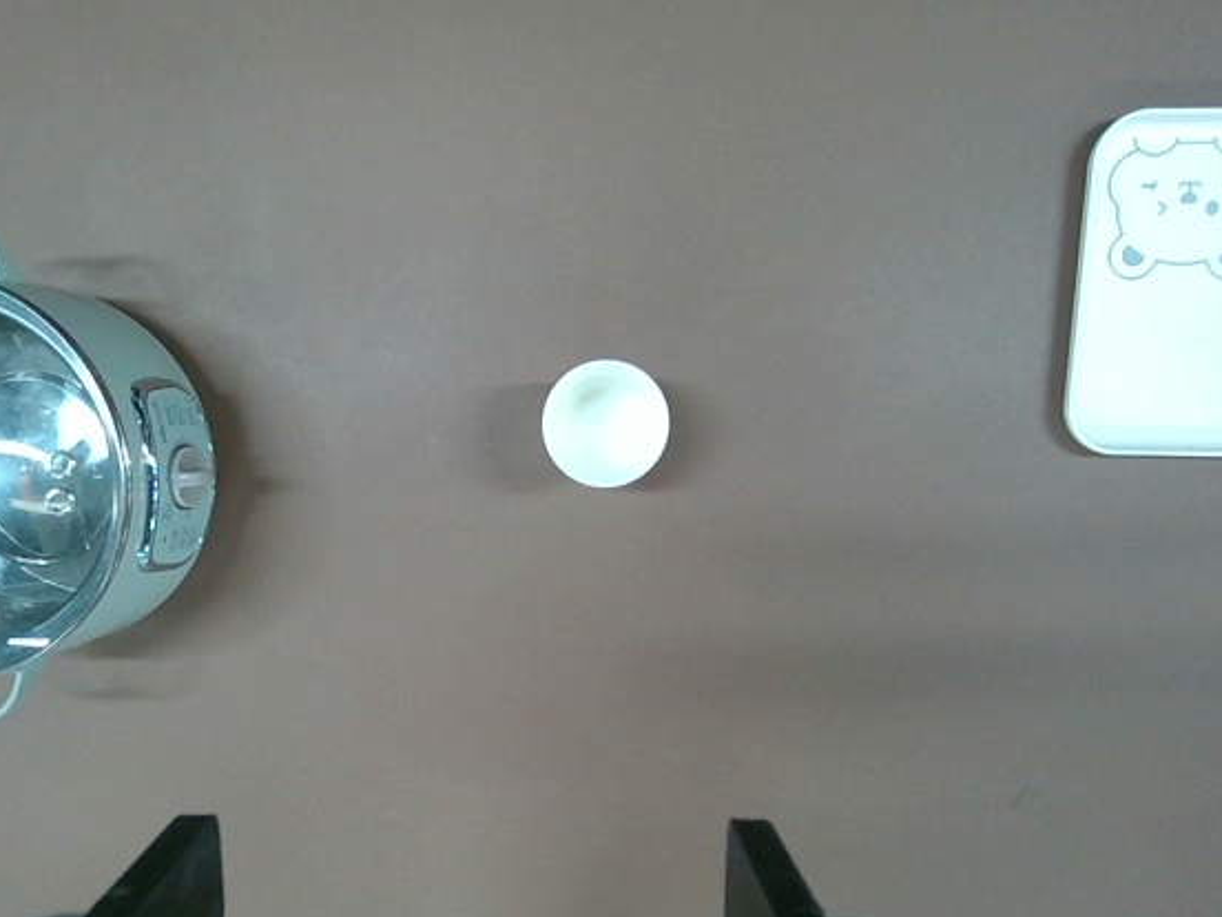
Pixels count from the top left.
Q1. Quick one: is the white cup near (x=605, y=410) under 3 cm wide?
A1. No.

